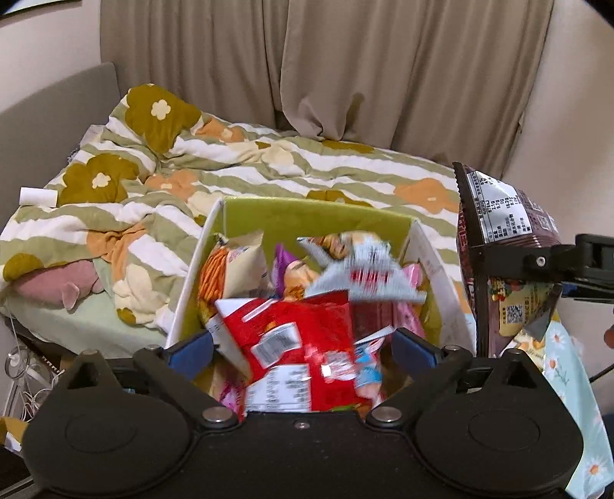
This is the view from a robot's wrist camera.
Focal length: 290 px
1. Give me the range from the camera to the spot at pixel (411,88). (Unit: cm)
106.0
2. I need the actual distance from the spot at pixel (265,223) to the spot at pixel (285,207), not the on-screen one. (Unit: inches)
1.2
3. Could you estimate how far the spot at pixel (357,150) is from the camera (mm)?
1066
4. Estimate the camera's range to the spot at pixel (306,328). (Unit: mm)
173
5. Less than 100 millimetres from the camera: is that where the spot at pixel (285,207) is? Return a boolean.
false
